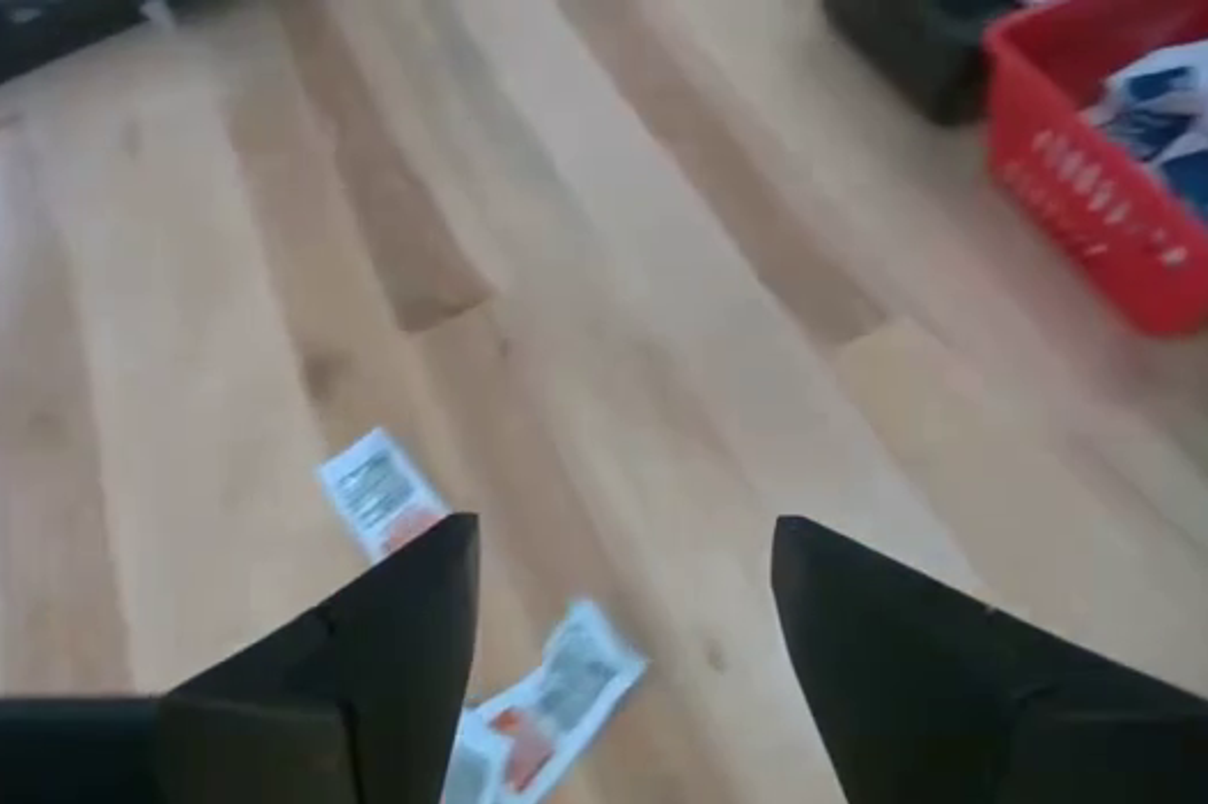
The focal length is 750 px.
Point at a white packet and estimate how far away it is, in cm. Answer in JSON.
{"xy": [552, 710], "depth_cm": 22.4}
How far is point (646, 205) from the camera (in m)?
0.304
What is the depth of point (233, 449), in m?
0.287
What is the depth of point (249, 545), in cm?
26.8
